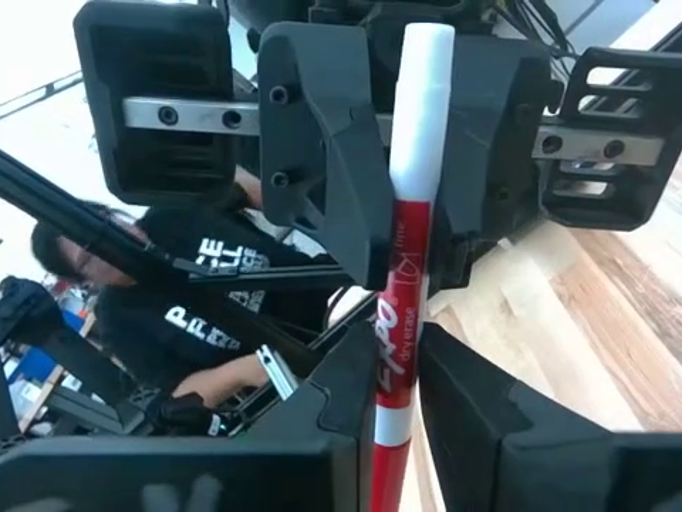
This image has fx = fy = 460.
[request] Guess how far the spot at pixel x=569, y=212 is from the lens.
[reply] 16.3 centimeters
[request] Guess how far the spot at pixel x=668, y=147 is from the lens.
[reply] 13.8 centimeters
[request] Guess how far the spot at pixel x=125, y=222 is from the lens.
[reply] 53.2 centimeters
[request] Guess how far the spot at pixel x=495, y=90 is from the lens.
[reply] 12.5 centimeters
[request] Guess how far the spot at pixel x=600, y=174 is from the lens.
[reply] 15.0 centimeters
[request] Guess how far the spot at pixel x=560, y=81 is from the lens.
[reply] 13.7 centimeters
